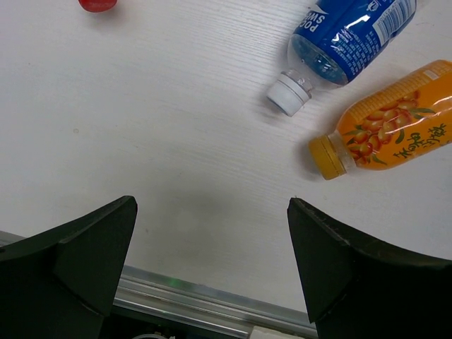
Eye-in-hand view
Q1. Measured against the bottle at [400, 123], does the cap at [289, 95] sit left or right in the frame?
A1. Left

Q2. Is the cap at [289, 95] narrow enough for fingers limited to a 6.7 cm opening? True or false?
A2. True

